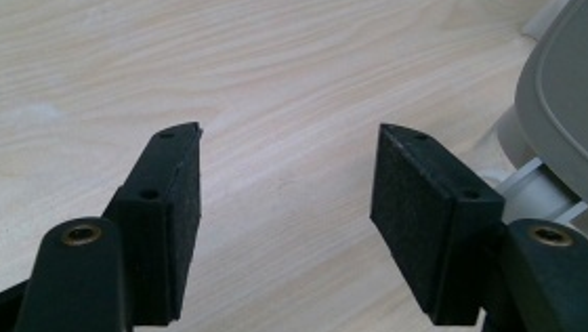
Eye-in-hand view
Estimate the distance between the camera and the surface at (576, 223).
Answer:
17.2 cm
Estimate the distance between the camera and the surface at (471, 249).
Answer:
8.4 cm
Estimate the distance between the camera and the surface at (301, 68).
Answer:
29.5 cm
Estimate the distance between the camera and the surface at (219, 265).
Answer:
20.9 cm
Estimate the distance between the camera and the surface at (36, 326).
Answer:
5.4 cm
